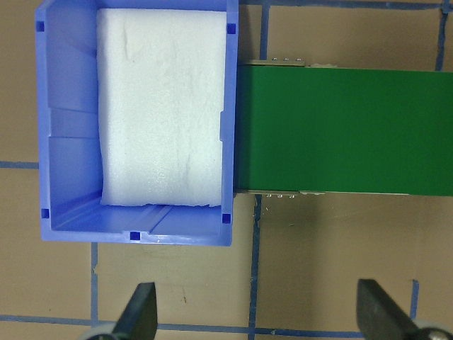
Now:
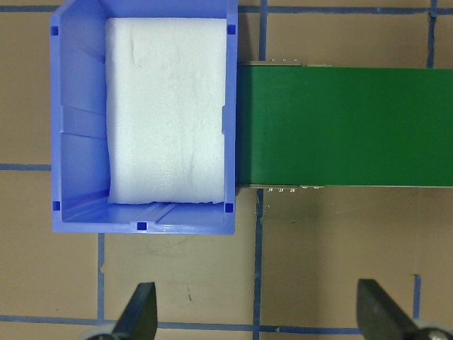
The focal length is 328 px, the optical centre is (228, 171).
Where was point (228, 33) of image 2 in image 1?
[229, 32]
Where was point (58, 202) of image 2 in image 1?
[47, 210]
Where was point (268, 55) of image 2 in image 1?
[270, 52]
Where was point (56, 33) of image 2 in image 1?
[42, 29]
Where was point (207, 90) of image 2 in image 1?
[205, 88]
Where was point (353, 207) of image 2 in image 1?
[353, 211]
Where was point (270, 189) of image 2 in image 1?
[269, 195]
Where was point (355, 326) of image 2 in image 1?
[353, 328]
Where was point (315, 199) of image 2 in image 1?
[314, 202]
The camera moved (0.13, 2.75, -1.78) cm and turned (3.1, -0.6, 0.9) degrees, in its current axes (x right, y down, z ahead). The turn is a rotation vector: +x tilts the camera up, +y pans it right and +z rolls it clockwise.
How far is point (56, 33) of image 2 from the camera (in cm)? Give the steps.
Match in image 1: (42, 29)
Lens distortion: small
Corrected for the turn = (42, 29) rotated by (-3.1, 0.6, -0.9) degrees = (48, 53)
Disparity in y = 53 − 33 = 20 px
Pixels from centre = 53 − 171 = -118 px
Depth = (focal length × move down − pixels from centre × move ahead) / disparity = (328 × 2.75 − (-118) × (-1.78)) / 20 = (902 − 210.04) / 20 = 691.96 / 20 = 34.6 cm
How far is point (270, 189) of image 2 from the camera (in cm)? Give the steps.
Match in image 1: (269, 195)
Lens distortion: small
Corrected for the turn = (269, 195) rotated by (-3.1, 0.6, -0.9) degrees = (273, 212)
Disparity in y = 212 − 189 = 23 px
Pixels from centre = 212 − 171 = 41 px
Depth = (focal length × move down − pixels from centre × move ahead) / disparity = (328 × 2.75 − 41 × (-1.78)) / 23 = (902 − (-72.98)) / 23 = 974.98 / 23 = 42.4 cm
